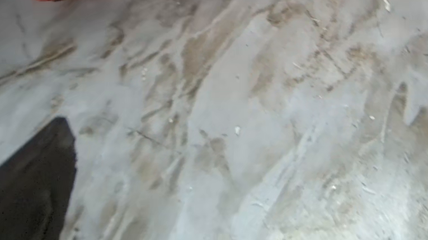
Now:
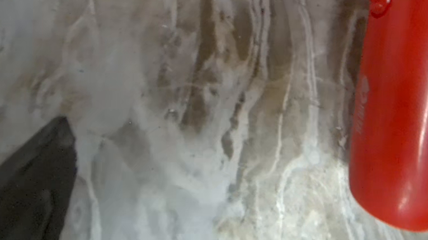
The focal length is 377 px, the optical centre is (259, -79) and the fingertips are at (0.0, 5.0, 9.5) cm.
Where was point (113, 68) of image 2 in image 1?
[386, 192]
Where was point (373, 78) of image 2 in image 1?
out of view
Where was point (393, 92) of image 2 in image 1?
out of view
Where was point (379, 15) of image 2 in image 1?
out of view
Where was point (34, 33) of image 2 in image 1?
[336, 138]
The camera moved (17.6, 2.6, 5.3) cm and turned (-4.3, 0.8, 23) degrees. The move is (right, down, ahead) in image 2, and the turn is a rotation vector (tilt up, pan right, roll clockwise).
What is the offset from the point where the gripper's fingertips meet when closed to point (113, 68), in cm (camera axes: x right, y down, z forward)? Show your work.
Match in image 1: (386, 192)
Lens distortion: small
Without the rotation = (386, 192) rotated by (4.3, -0.8, -23) degrees = (461, 85)
Disparity in x = 461 - 113 = 348 px
Pixels from centre = 461 - 259 = 202 px
Depth = (focal length * move right - pixels from centre * move ahead) / disparity = (377 * 17.6 - 202 * 5.3) / 348 = (6635.2 - 1070.6) / 348 = 5564.6 / 348 = 16.0 cm
Right of the camera: about -6.2 cm
Down from the camera: about 5.8 cm
From the fingertips = (right, down, depth) - fingertips = (-6.2, 5.8, 16.0) - (0.0, 5.0, 9.5) = (-6.2, 0.8, 6.5) cm
If I closed now, would that point be between the fingertips? no
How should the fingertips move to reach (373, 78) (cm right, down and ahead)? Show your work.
Match in image 1: out of view, so can't triangulate
Depth: about 13.9 cm
Right of the camera: about 4.2 cm
Down from the camera: about 5.4 cm
From the fingertips = (right, down, depth) - fingertips = (4.2, 5.4, 13.9) - (0.0, 5.0, 9.5) = (4.2, 0.4, 4.4) cm
If I closed now, would that point be between the fingertips? no
